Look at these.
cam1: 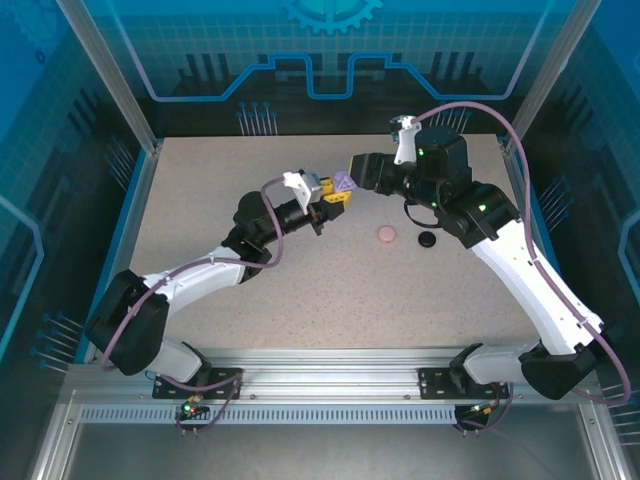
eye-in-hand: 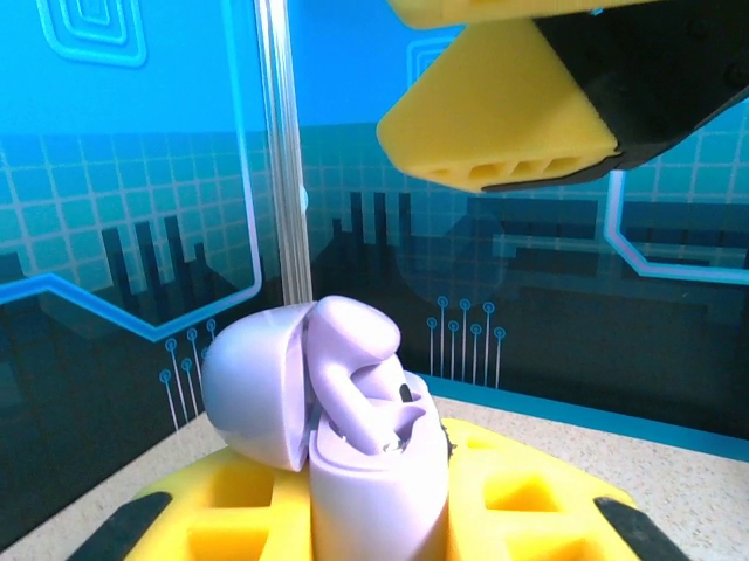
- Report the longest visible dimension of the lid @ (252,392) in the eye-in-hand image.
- 2.2 cm
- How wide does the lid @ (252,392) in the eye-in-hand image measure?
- 1.5 cm
